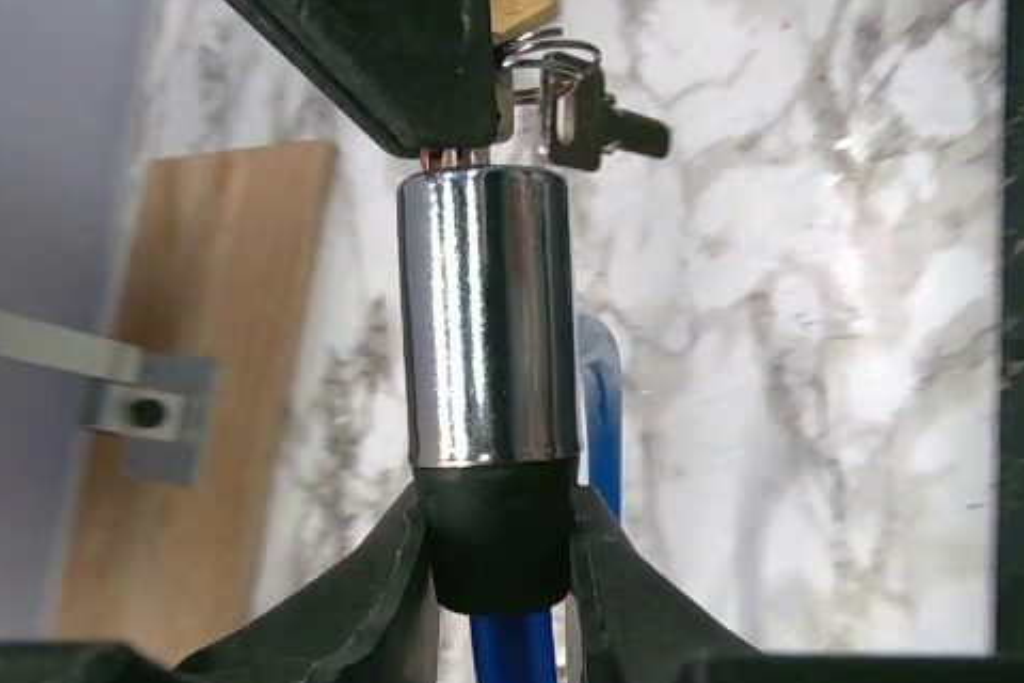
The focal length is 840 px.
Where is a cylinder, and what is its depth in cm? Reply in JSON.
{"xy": [493, 442], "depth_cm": 10.8}
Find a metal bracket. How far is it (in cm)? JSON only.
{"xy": [148, 400], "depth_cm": 60.7}
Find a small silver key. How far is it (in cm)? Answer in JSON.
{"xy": [585, 124], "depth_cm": 13.8}
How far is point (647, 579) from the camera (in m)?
0.099
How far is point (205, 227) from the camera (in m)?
0.671
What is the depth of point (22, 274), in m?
0.701
